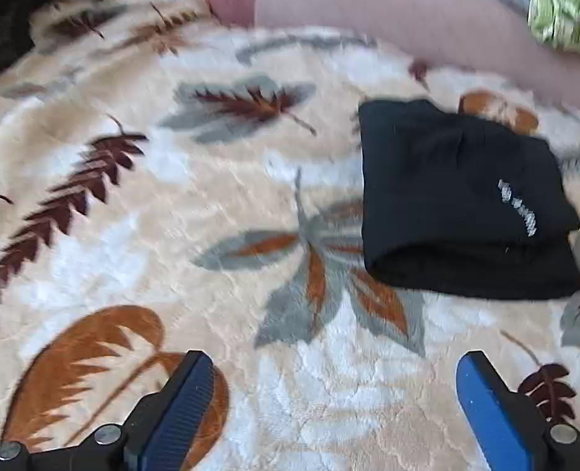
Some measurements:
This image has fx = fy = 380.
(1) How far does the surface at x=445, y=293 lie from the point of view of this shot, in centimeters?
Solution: 25.5
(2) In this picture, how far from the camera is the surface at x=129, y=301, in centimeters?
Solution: 22.5
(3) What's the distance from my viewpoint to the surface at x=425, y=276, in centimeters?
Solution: 24.8
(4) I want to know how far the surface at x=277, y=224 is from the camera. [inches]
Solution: 10.9
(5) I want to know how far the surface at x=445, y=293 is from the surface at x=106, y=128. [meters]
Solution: 0.330
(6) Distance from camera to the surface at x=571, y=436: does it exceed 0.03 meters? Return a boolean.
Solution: true
